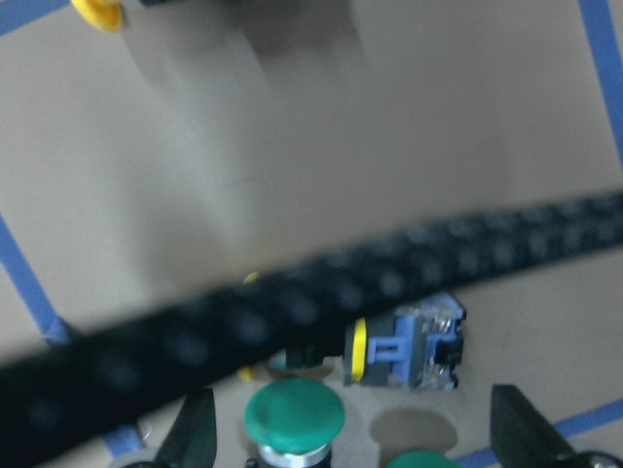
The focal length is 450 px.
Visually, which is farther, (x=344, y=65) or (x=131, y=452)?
(x=131, y=452)

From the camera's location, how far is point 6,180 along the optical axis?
0.173 metres

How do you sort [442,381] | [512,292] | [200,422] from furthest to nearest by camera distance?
[512,292] → [442,381] → [200,422]

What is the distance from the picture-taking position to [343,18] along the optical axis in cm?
16.5

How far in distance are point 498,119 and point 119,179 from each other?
0.148 metres

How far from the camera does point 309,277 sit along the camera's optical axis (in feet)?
0.564

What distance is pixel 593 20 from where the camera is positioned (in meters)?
0.167

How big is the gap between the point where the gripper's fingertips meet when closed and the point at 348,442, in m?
0.052

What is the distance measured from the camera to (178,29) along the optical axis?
0.540 ft

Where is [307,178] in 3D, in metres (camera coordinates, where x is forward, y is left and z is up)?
(0.176, 0.003, 0.022)

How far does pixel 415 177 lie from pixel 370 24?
5.9 cm

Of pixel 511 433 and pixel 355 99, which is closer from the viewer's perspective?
pixel 511 433

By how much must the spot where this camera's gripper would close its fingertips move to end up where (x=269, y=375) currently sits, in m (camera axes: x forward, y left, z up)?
(0.032, 0.032, -0.002)

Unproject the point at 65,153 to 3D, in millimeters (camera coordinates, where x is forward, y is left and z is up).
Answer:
(172, 95, 31)

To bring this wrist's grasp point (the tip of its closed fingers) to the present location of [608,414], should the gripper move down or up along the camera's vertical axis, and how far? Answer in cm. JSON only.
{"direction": "down", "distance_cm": 2.2}

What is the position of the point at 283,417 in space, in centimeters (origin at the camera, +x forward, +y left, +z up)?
(18.4, 1.2, -7.4)

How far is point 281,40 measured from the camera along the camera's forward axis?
16.6 centimetres

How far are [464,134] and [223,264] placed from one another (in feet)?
0.354

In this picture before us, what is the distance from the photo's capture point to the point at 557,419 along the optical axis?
20.0 cm

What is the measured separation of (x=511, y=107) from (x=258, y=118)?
0.097 metres

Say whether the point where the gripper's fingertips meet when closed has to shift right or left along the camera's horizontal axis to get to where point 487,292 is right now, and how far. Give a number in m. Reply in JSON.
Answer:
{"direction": "right", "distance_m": 0.059}

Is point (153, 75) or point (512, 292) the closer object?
point (153, 75)

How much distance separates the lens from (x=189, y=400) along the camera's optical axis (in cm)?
13.8

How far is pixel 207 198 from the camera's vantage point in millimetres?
177

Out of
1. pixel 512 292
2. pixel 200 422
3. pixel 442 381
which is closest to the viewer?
pixel 200 422

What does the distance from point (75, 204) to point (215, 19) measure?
0.291ft

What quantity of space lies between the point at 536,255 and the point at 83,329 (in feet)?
0.620
